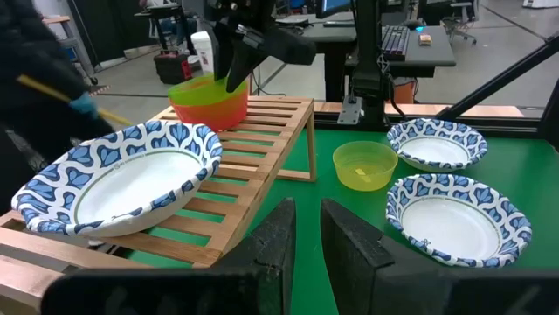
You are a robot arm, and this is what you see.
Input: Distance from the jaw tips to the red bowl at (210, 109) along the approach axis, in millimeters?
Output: Approximately 278 mm.
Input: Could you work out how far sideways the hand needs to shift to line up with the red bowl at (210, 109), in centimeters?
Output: About 10.6 cm left.
